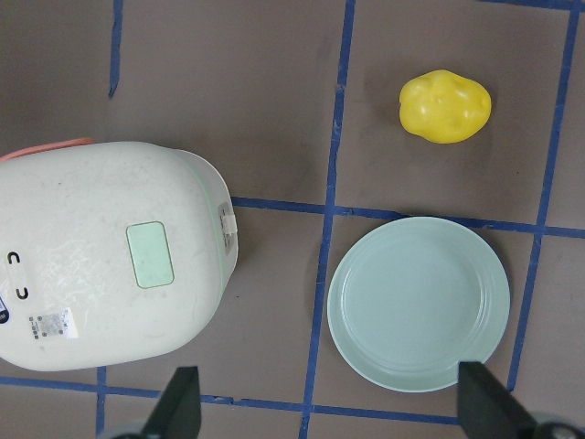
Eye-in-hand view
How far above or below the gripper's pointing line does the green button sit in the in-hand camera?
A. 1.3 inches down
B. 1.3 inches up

B.

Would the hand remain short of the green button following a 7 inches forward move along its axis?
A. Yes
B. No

B.

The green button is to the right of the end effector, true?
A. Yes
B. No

B.

